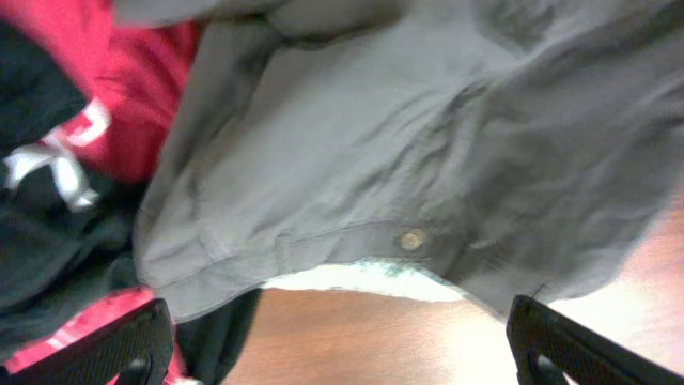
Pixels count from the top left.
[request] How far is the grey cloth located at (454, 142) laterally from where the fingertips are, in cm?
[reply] right: 10.3
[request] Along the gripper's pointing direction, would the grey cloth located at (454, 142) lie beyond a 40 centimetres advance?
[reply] No.
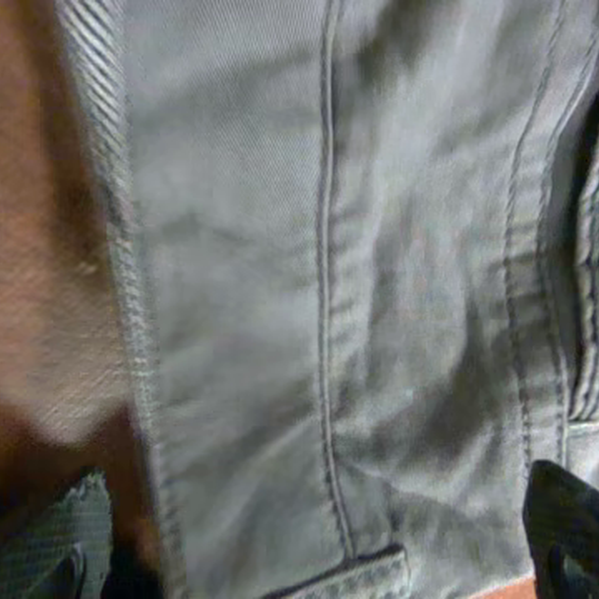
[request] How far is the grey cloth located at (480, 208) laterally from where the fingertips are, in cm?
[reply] right: 3.9
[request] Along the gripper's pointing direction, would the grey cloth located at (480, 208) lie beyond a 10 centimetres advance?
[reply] No.
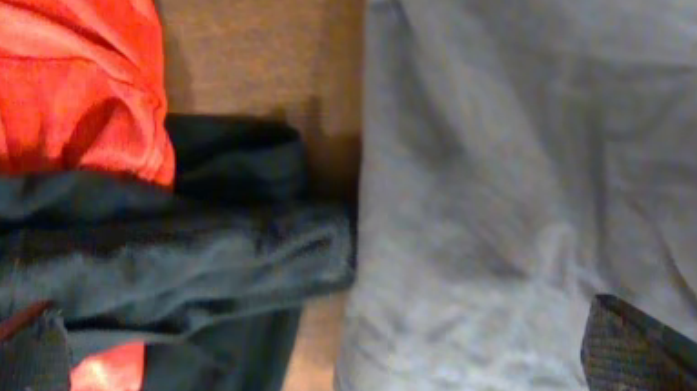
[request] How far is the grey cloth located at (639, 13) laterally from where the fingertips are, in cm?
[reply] right: 12.6
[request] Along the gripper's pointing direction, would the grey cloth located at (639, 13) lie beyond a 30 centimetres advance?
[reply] No.
